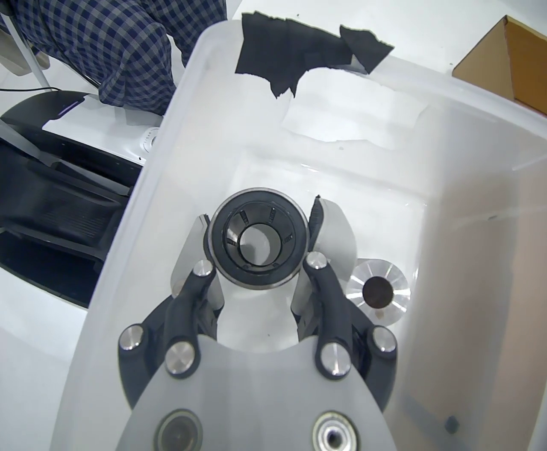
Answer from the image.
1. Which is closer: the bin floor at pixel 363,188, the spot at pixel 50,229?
bin floor at pixel 363,188
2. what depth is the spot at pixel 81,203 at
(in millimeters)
462
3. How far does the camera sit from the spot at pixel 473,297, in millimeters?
112
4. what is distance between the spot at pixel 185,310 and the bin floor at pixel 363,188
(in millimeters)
163
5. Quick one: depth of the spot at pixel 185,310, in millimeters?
70
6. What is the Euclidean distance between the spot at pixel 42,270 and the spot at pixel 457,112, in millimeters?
697
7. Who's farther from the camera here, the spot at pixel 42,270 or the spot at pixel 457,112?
spot at pixel 42,270
